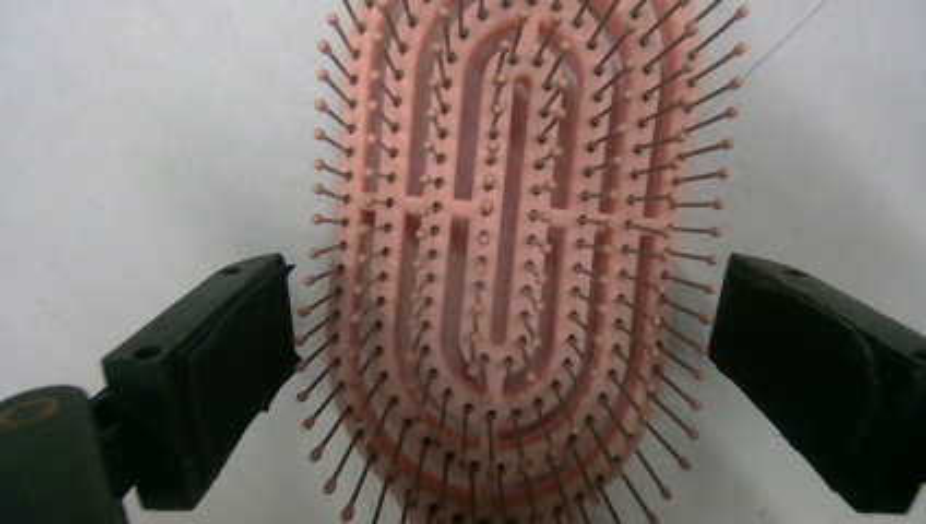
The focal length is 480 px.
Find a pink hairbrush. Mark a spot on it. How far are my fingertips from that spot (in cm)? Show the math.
Where the fingertips would meet: at (499, 298), depth ≈ 11.2 cm
Pink hairbrush: at (496, 332), depth ≈ 9.3 cm
Forward = object depth − fingertip depth = 9.3 − 11.2 = -1.9 cm
Right of the fingertips ≈ -0.2 cm
Down from the fingertips ≈ 0.5 cm
Distance = √(forward² + right² + down²) = √((-1.9)² + (-0.2)² + 0.5²) = 2.0 cm
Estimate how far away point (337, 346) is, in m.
0.09
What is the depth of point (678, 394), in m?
0.11
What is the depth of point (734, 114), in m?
0.10
